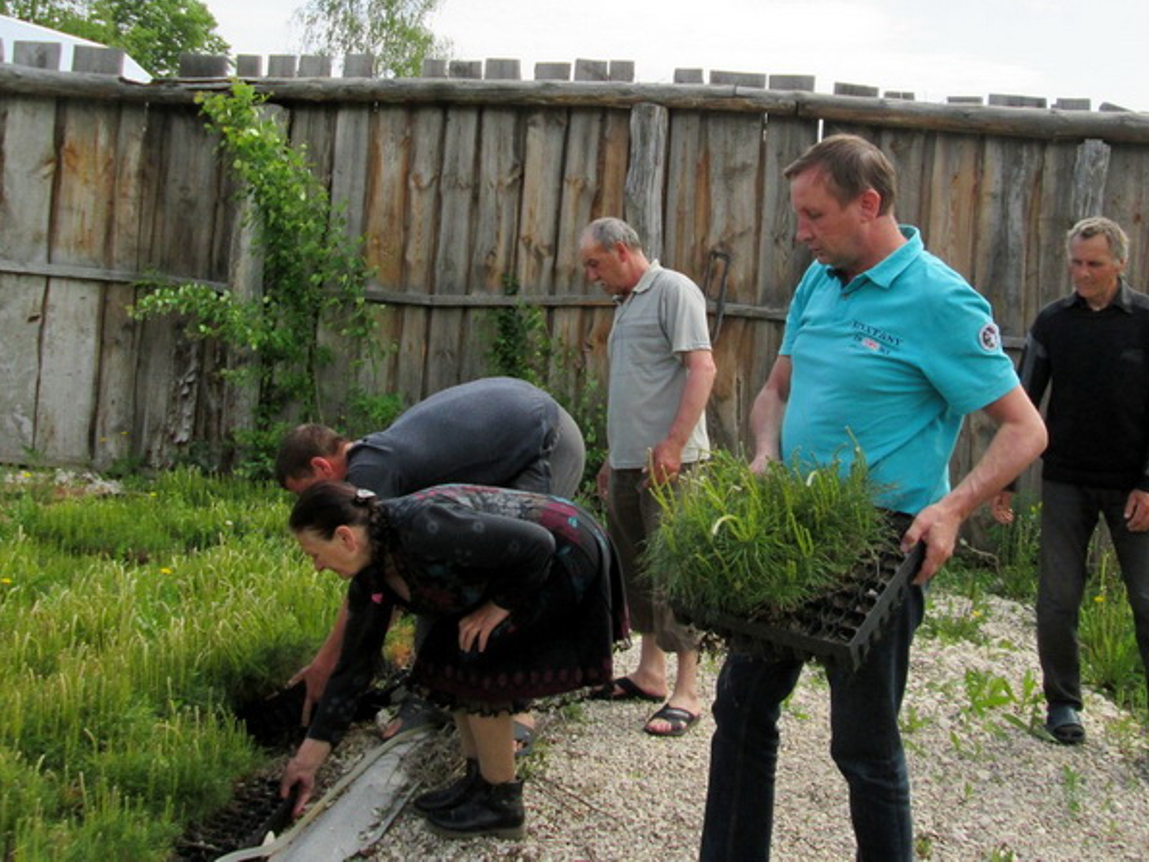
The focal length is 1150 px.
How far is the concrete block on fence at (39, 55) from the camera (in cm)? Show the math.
Edge pixels: (12, 51), (61, 56)
Real size ≈ 30.8 cm
Size in the image = √((61 - 12)² + (56 - 51)²) = 49 px
Depth = focal length × real size / size in the image = 1150 × 30.8 / 49 = 722.9 cm
